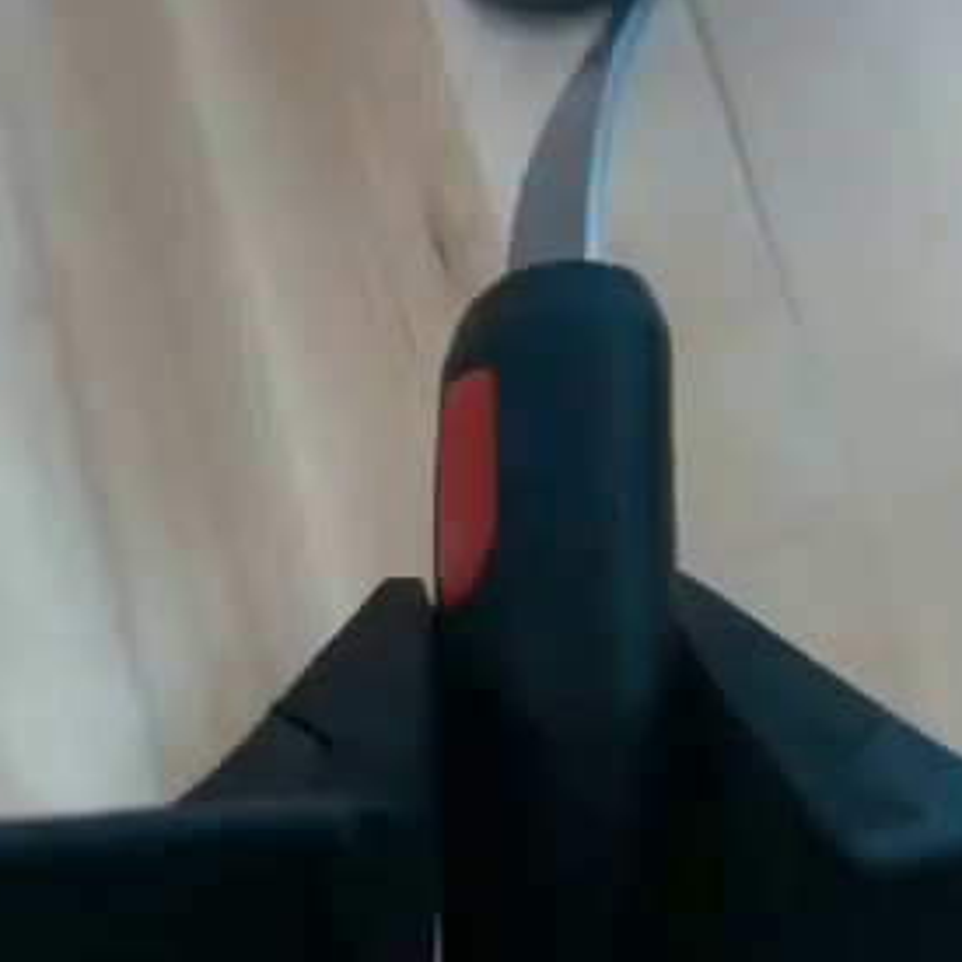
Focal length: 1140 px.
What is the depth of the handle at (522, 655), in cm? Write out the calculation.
Real span: about 1.8 cm
Endpoints: (439, 655), (676, 655)
Span in pixels = 676 - 439 = 237 px
Distance from the camera = focal length * real span / span in pixels = 1140 * 1.8 / 237 = 8.7 cm
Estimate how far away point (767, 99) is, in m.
0.191
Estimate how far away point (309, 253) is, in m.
0.187
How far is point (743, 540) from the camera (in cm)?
18.0
